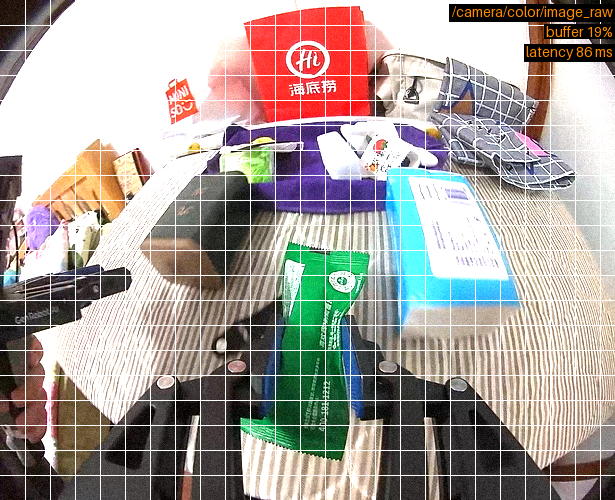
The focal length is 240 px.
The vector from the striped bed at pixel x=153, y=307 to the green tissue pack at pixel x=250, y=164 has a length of 21.6 centimetres.
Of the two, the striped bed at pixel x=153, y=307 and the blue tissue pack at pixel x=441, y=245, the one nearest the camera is the blue tissue pack.
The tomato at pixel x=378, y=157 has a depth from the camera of 27.5 centimetres.
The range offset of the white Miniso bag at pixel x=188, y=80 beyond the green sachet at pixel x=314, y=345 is 21.7 centimetres.
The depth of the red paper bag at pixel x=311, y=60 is 33.9 centimetres.
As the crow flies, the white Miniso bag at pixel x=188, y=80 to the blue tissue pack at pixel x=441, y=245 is 53.0 centimetres.
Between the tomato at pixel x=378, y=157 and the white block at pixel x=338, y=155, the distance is 6.1 centimetres.
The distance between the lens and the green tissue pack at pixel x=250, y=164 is 28.9 centimetres.
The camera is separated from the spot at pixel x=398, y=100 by 38.3 centimetres.
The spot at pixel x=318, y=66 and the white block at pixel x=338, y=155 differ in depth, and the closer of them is the white block at pixel x=338, y=155.
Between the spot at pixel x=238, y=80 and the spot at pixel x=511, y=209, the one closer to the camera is the spot at pixel x=511, y=209.
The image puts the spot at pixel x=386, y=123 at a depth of 29.8 centimetres.
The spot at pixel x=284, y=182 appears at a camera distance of 25.8 centimetres.
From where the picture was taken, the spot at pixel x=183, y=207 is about 21.3 centimetres away.
